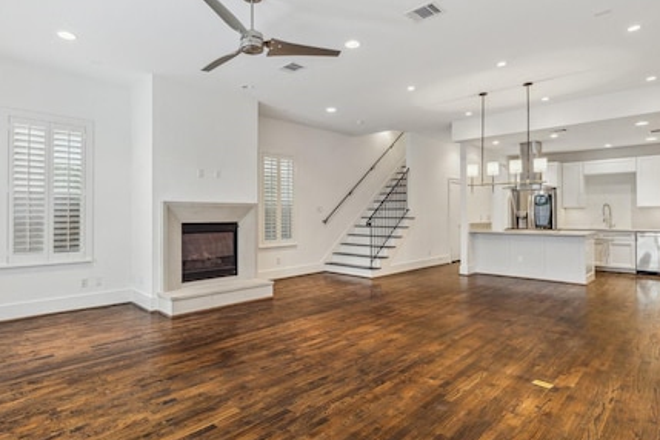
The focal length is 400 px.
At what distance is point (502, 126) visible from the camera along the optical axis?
24.9 ft

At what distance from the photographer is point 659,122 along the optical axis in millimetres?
6891

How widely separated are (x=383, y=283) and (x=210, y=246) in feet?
10.8

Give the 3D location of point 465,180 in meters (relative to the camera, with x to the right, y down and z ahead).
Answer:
(2.71, -0.80, 8.29)

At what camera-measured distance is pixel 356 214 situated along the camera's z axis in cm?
993

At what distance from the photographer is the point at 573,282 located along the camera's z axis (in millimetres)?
7762

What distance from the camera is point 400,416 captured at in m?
2.71

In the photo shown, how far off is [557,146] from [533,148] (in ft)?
6.51

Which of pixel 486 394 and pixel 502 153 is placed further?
pixel 502 153

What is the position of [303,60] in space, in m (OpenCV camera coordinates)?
(-0.33, -1.94, 4.84)

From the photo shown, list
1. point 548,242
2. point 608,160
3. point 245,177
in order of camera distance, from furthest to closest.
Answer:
point 608,160, point 548,242, point 245,177

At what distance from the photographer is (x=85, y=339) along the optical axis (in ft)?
13.6

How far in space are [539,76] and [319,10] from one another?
349 centimetres

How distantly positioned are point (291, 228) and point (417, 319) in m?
3.79

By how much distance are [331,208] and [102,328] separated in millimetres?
5589

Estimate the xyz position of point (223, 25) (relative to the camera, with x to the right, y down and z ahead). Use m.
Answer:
(-1.05, -1.91, 3.84)

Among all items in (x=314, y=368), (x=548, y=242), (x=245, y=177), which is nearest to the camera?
(x=314, y=368)

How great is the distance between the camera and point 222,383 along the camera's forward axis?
315 centimetres

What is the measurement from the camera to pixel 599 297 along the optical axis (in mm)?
6556

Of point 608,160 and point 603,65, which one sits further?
point 608,160

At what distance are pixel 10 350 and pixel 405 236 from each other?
716 cm

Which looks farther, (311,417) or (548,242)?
(548,242)

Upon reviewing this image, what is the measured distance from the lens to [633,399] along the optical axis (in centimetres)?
304
